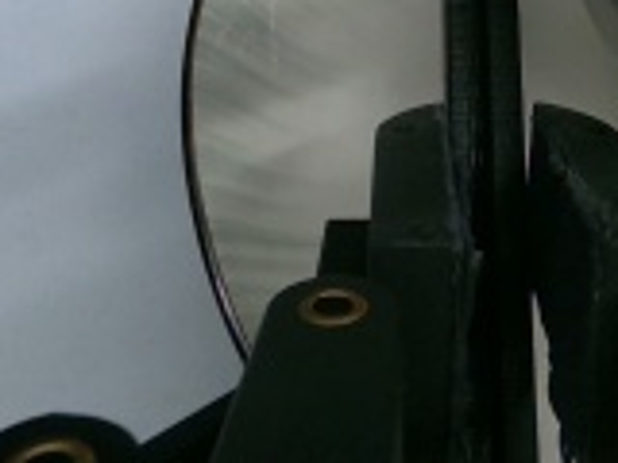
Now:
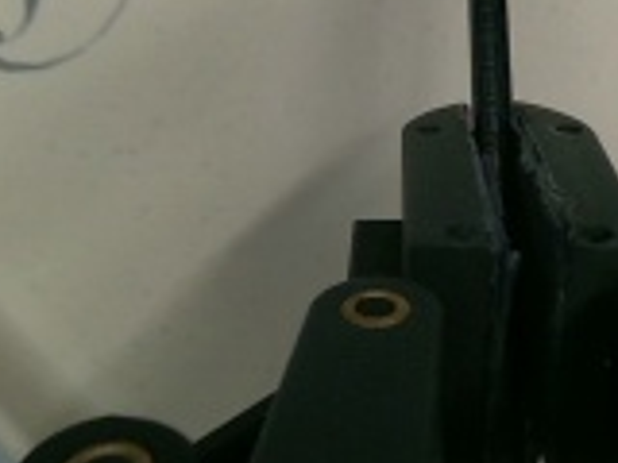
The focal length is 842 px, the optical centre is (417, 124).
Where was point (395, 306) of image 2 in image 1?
on the gripper
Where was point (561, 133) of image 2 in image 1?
on the gripper
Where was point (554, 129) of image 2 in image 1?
on the gripper
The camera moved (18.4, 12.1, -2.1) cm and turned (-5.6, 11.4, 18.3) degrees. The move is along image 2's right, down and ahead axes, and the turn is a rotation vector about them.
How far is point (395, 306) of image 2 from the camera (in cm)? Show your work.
Match in image 1: it moves with the camera, so can't triangulate
Depth by eye ~ 7.2 cm
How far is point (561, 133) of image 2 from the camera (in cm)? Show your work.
Match in image 1: it moves with the camera, so can't triangulate
Depth by eye ~ 9.5 cm
